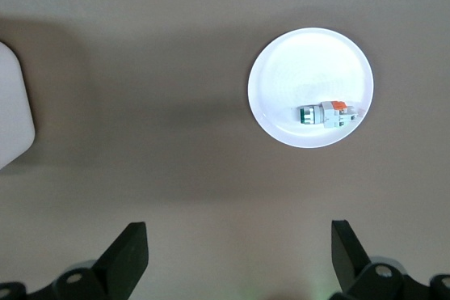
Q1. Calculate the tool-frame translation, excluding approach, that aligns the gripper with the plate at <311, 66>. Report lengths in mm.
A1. 89 mm to the right / 92 mm up.

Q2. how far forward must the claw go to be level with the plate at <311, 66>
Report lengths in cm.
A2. 30.9 cm.

